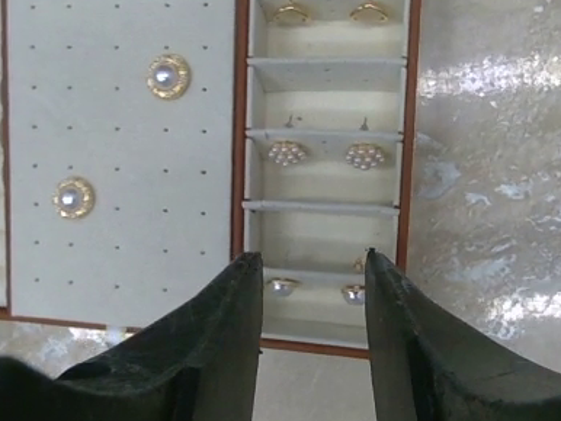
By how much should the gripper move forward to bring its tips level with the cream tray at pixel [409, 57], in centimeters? 7.4
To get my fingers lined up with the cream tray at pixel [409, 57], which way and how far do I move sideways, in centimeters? right: 3.2
